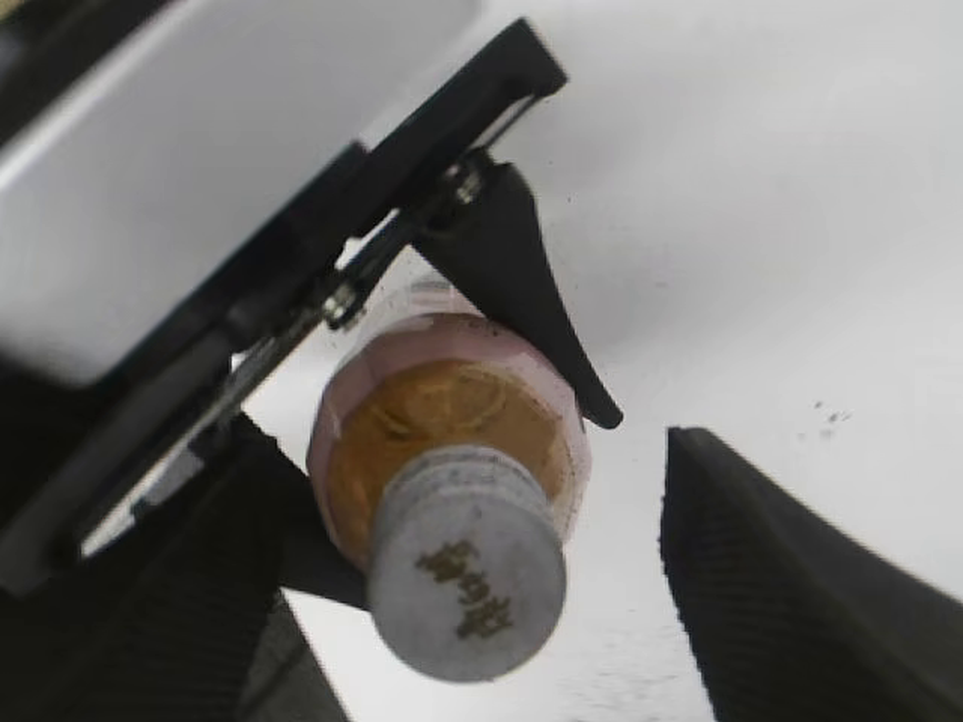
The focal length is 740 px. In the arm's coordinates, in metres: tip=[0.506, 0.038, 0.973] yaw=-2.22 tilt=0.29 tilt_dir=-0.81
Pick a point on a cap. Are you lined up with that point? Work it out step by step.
Cap: at (467, 567)
Going straight down, the gripper lands at: (478, 487)
Error right in the image ≈ -0.003 m
Error up in the image ≈ -0.005 m
Image right, in the arm's axes = (cos(yaw), sin(yaw)) = (cos(-2.22), sin(-2.22)) = (-0.605, -0.797)
Image up, in the arm's axes = (-sin(yaw), cos(yaw)) = (0.797, -0.605)
Move = error right × image right + error up × image up = -0.003 × (-0.605, -0.797) + (-0.005) × (0.797, -0.605) = (-0.002, 0.005) m
New position = tip + move = (0.506, 0.038) + (-0.002, 0.005) = (0.504, 0.043) m
Distance to move = √((-0.002)² + 0.005²) = 0.005 m
Lined up (within 0.02 m)? 0.005 < 0.02, so yes
